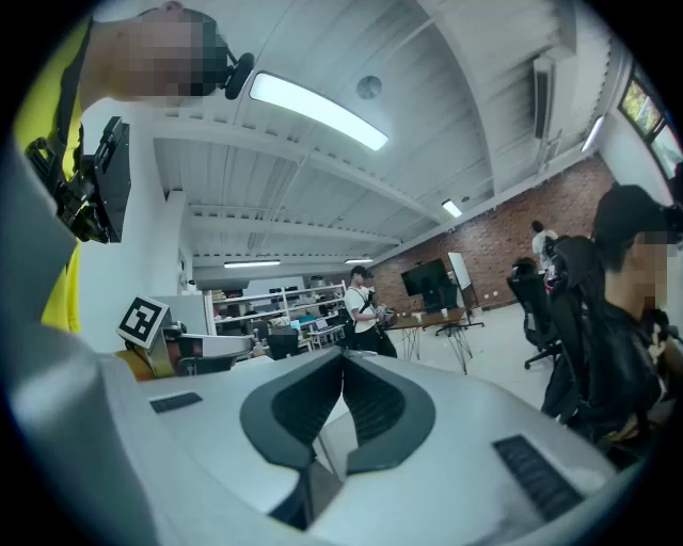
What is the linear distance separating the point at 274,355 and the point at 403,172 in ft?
11.418

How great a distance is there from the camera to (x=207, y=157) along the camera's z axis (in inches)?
47.73

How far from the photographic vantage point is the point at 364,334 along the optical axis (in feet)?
6.242

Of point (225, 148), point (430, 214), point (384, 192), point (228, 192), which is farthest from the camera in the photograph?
point (430, 214)

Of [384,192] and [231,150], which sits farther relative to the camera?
[384,192]

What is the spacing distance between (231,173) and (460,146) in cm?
314.0

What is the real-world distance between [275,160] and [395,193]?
6.130 feet

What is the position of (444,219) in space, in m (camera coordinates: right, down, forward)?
(2.920, -1.477, 4.041)

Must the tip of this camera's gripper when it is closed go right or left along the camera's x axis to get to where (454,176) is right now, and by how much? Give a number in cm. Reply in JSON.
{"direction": "right", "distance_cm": 208.7}

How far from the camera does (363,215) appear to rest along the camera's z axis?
3.312 metres

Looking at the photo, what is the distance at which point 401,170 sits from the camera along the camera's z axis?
214.9 cm

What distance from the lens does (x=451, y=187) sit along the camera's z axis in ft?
8.858

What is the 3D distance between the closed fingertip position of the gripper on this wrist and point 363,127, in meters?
1.530

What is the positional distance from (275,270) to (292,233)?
1.983m

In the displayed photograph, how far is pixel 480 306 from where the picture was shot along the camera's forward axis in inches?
135.83

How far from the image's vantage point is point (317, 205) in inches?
102.92

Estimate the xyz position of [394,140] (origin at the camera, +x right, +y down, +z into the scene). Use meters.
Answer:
(0.641, -1.592, 1.604)

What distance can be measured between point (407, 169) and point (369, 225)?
1.747 metres

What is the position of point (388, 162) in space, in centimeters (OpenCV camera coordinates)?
(66.1, -151.5, 196.9)

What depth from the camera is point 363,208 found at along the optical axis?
9.948ft

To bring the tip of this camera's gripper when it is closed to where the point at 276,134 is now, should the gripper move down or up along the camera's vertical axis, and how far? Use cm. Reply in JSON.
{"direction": "up", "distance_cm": 141.2}

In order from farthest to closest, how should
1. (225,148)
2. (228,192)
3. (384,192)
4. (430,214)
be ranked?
(430,214) → (384,192) → (228,192) → (225,148)

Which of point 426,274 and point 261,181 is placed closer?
point 261,181

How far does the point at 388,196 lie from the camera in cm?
243.7

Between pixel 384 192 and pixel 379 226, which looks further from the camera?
pixel 379 226

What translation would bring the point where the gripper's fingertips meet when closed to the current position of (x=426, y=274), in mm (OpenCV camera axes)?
(2188, 38, 3789)

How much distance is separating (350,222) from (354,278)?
1.846 metres
